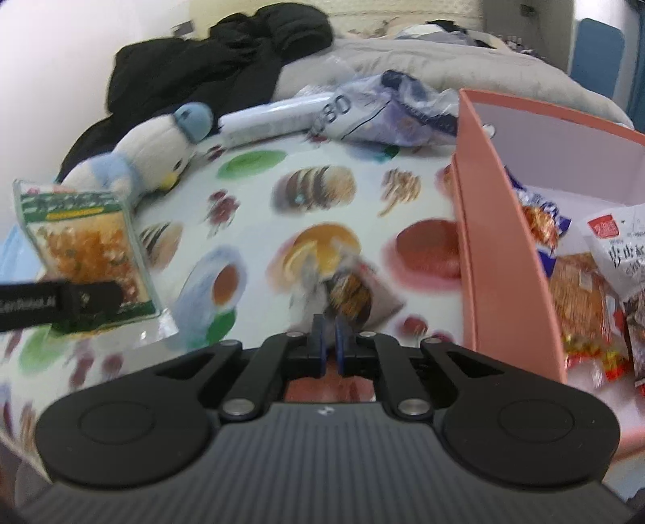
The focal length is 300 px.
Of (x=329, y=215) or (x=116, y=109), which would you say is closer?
(x=329, y=215)

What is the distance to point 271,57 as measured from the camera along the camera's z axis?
0.574 meters

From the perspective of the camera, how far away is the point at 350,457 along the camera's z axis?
42 mm

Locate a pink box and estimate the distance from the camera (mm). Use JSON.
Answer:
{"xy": [504, 250], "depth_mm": 133}

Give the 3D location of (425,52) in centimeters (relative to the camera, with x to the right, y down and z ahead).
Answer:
(25.8, -51.6, 62.7)

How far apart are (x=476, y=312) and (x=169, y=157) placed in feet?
1.371

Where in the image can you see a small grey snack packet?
(347,290)

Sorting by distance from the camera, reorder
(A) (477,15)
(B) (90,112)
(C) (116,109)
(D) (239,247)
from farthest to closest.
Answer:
(A) (477,15) → (B) (90,112) → (C) (116,109) → (D) (239,247)

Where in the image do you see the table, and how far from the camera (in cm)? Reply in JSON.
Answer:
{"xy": [258, 210], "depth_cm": 34.4}

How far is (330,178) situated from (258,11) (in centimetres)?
73.3

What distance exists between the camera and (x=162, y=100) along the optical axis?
50.3 centimetres

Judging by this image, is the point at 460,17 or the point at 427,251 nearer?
the point at 427,251

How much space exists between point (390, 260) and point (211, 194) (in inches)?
10.32

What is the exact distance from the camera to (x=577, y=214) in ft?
0.889

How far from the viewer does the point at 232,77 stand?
540 millimetres

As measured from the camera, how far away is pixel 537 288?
9.0cm

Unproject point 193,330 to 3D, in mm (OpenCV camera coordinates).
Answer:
(-116, 71, 233)

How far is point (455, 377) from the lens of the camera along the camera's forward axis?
0.065 m

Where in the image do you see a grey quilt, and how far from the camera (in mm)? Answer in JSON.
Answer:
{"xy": [464, 61], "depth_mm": 577}

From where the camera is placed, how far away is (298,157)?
16.59 inches

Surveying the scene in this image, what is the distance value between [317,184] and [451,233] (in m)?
0.174
